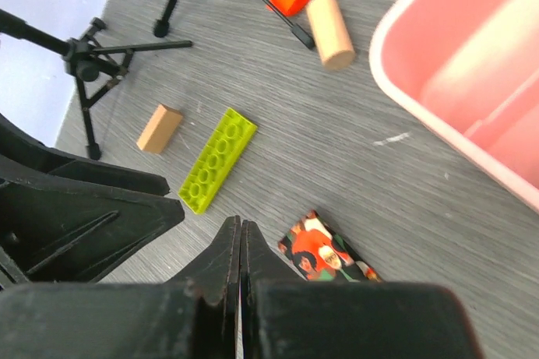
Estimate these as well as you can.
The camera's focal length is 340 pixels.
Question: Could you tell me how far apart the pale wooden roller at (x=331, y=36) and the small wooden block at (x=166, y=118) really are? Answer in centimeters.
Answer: 17.4 centimeters

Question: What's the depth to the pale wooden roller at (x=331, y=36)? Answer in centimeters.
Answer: 23.9 centimeters

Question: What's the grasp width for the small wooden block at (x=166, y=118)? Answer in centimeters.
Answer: 2.6 centimeters

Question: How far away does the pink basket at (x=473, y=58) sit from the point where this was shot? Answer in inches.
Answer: 8.2 inches

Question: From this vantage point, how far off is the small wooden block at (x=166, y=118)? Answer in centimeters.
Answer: 33.4 centimeters

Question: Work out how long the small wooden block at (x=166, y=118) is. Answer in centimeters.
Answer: 5.1 centimeters

